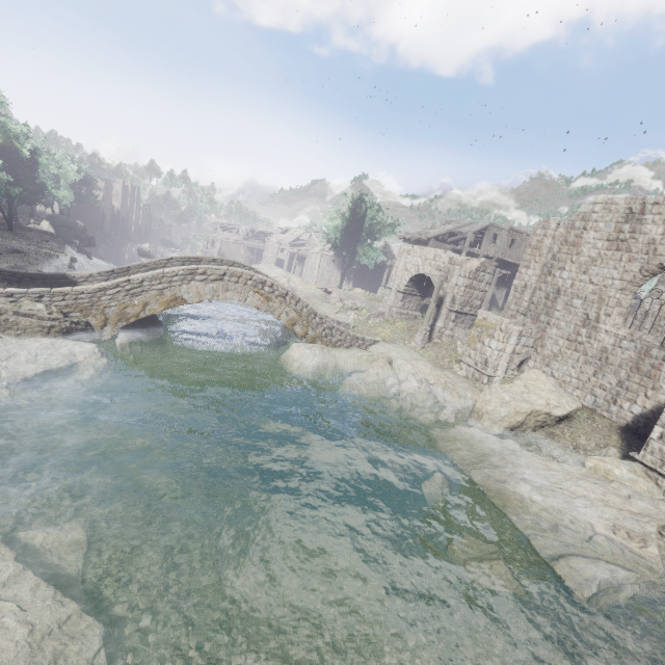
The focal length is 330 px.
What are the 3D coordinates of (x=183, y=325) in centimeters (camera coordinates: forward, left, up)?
(2267, 1017, 46)

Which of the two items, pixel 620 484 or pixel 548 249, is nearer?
pixel 620 484

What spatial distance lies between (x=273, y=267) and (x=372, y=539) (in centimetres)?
4615

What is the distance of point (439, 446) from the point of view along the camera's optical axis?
1304 centimetres

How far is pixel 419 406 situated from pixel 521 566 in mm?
7829

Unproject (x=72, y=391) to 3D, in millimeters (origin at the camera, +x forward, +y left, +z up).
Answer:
(11531, 9027, -2036)

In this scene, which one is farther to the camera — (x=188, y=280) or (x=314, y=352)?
(x=314, y=352)

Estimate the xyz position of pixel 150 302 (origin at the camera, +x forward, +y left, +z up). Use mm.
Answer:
(15422, 8458, 1374)

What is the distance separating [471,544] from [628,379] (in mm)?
11589

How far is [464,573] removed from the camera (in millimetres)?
8086

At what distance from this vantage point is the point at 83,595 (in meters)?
6.06

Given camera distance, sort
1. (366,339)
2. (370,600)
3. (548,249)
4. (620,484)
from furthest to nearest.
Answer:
(366,339) > (548,249) > (620,484) > (370,600)

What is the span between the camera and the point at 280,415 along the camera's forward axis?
13.9 meters

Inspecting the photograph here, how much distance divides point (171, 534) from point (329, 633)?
13.2 feet

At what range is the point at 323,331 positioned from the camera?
66.5 ft

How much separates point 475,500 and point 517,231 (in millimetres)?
30285

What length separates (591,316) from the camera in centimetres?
1609

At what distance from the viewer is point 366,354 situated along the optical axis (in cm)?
1927

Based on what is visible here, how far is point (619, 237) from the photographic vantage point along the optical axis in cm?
1538

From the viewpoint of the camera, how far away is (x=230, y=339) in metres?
21.8

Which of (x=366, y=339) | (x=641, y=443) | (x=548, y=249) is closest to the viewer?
(x=641, y=443)

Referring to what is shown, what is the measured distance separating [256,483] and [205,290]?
10.0 m

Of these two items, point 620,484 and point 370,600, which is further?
point 620,484
